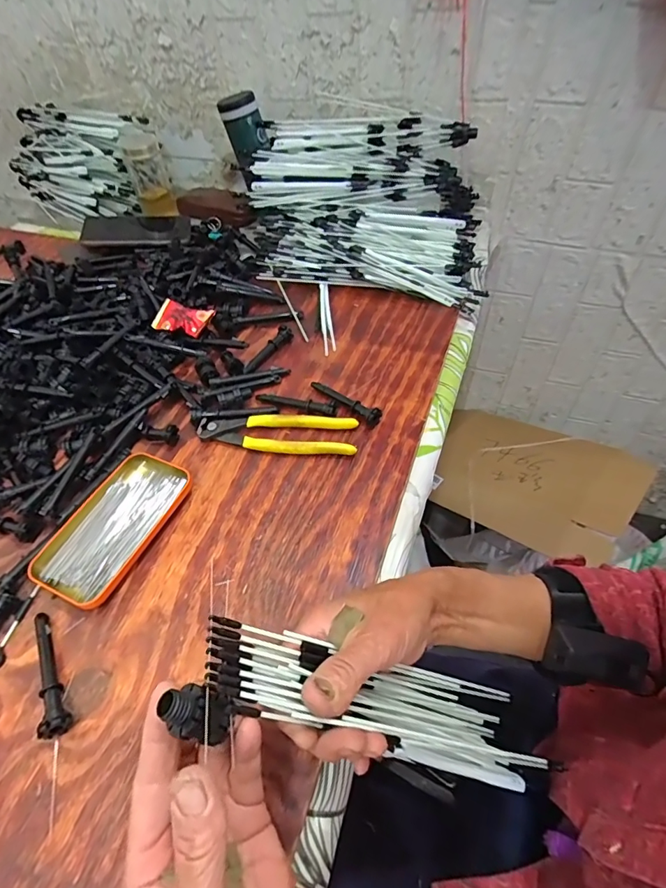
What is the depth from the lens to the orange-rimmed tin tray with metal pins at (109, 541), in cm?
41.1
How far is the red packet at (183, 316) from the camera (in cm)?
57.6
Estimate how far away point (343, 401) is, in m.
0.49
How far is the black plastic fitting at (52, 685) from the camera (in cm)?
33.5
